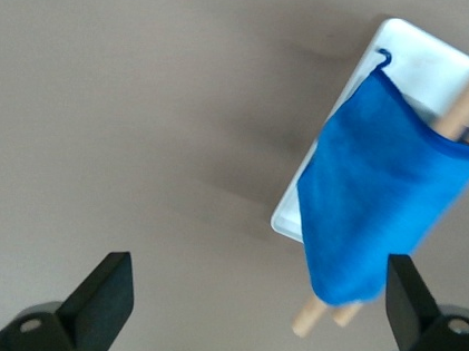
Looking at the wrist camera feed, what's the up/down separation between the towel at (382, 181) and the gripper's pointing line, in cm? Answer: 0.7 up
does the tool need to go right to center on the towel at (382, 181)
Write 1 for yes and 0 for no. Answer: 1
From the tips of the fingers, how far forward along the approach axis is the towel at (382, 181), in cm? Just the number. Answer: 13.3
